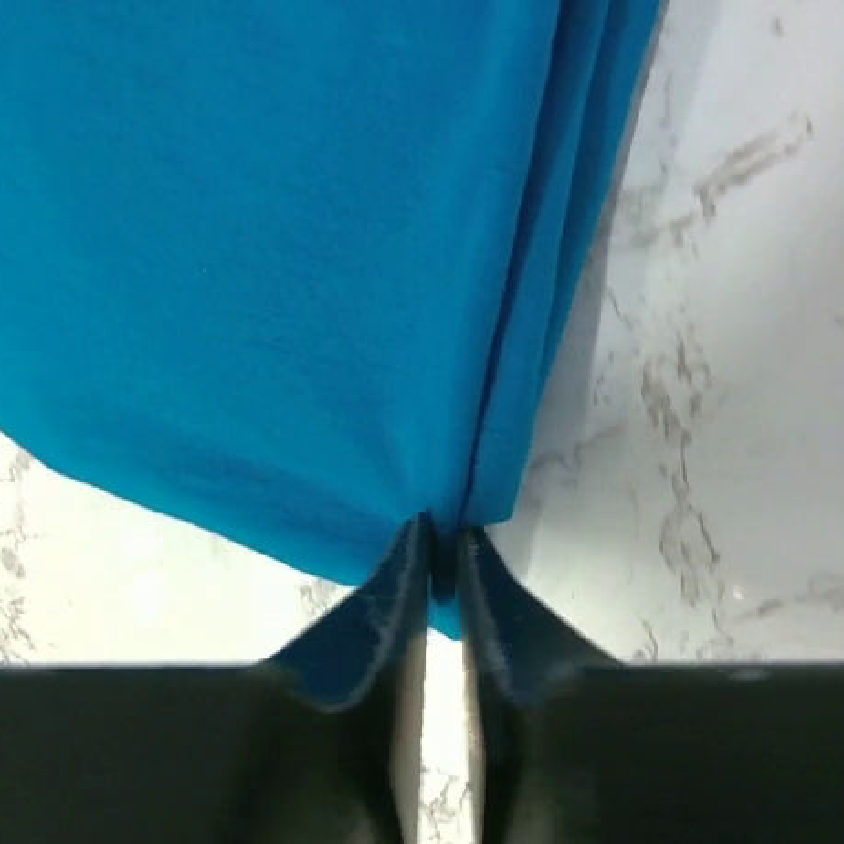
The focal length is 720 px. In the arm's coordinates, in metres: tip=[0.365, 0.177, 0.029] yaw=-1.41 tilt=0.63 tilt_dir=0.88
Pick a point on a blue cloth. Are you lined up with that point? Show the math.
Blue cloth: pixel (242, 254)
Going straight down, the gripper lands at: (442, 539)
Gap right in the image ~ -0.057 m
Gap up in the image ~ 0.053 m
Image right, in the arm's axes = (cos(yaw), sin(yaw)) = (cos(-1.41), sin(-1.41)) = (0.160, -0.987)
Image up, in the arm's axes = (-sin(yaw), cos(yaw)) = (0.987, 0.160)
Move = gap right * image right + gap up * image up = -0.057 * (0.160, -0.987) + 0.053 * (0.987, 0.160) = (0.043, 0.065) m
Target = tip + move = (0.365, 0.177) + (0.043, 0.065) = (0.408, 0.242) m
Distance to move = sqrt(0.043**2 + 0.065**2) = 0.078 m
Lined up (within 0.02 m)? 0.078 >= 0.02, so no
